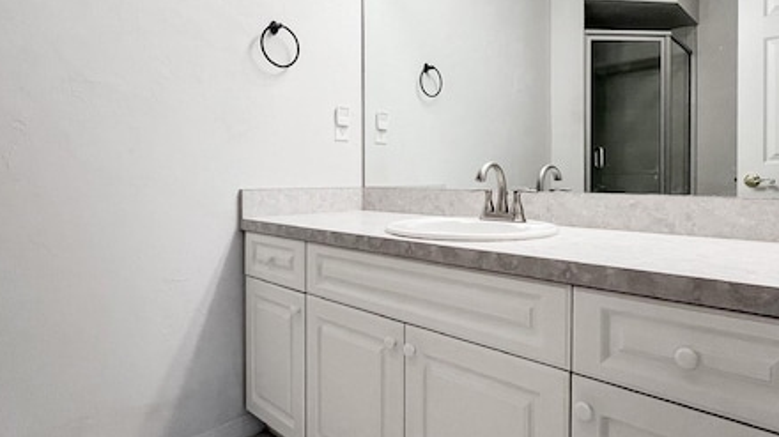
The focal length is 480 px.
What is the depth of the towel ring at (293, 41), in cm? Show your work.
Opposite edges: (279, 21), (279, 70)
Real size ≈ 17.6 cm
Size in the image = 70 − 21 = 49 px
Distance = focal length × real size ÷ size in the image = 480 × 17.6 ÷ 49 = 172.4 cm
